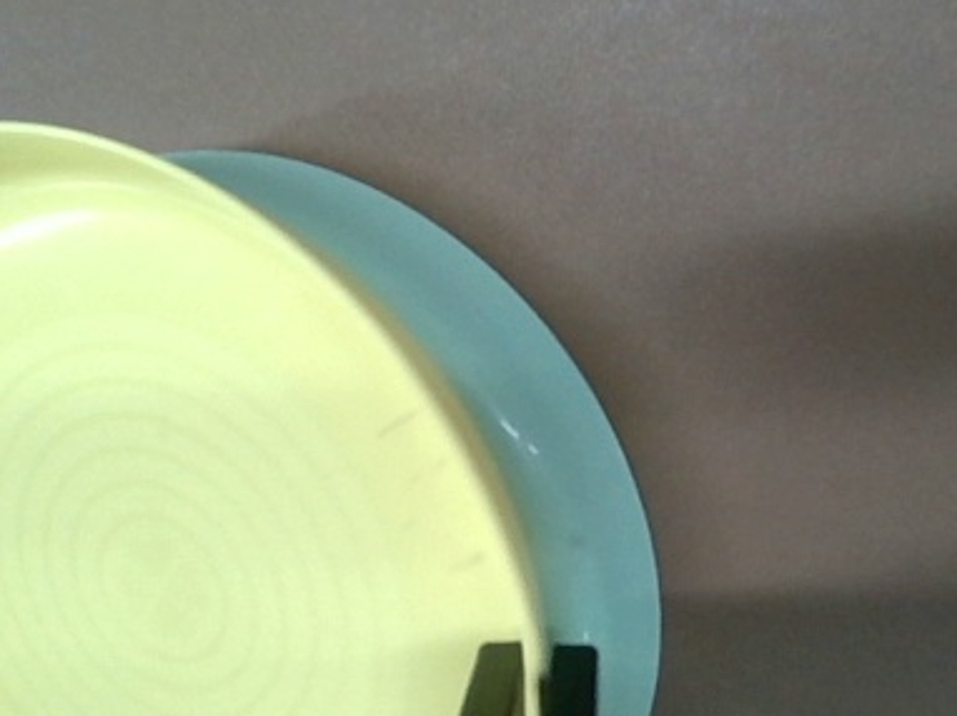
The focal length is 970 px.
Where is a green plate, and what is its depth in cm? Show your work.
Location: (562, 439)
Endpoints: (302, 164), (660, 644)
Size in pixels = √((660 − 302)² + (644 − 164)²) = 599 px
True size ≈ 11.6 cm
Depth = focal length × true size ÷ size in pixels = 970 × 11.6 ÷ 599 = 18.8 cm
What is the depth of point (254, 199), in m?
0.192
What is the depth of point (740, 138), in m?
0.160
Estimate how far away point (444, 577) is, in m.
0.177
